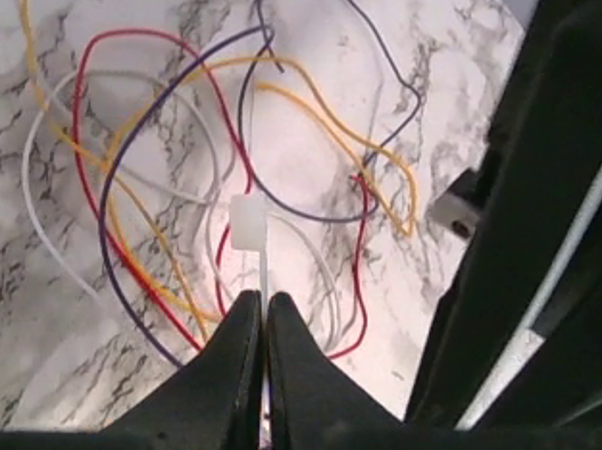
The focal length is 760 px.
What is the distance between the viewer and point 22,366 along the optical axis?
0.220 meters

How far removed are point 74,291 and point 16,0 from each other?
11.0 cm

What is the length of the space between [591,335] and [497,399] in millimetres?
22

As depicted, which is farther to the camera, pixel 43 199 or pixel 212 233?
pixel 212 233

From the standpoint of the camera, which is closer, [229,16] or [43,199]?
[43,199]

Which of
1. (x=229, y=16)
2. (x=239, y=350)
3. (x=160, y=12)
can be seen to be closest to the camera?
(x=239, y=350)

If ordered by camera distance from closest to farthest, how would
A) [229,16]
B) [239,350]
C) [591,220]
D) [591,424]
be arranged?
[239,350] < [591,220] < [591,424] < [229,16]

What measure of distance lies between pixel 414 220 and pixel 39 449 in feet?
1.241

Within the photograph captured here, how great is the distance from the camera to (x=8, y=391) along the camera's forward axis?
0.214 m

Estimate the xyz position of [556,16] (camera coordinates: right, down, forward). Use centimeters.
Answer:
(4.7, -3.8, 13.9)

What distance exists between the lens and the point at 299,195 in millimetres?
343

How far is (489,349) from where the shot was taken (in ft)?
0.493

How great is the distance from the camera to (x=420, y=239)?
400 mm

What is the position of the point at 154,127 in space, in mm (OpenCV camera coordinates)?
(-58, -38, 294)

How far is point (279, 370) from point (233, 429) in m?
0.021

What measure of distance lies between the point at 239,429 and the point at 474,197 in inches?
5.29

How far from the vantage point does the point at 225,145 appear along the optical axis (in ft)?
1.050

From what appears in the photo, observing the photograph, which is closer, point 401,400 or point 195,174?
point 195,174

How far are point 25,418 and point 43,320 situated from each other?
3.1cm

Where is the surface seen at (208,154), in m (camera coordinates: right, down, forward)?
(-0.038, -0.029, 0.310)

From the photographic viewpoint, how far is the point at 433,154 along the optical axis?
446mm

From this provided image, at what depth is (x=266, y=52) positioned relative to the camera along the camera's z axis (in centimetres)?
36.5

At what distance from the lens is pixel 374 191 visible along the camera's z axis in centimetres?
38.6
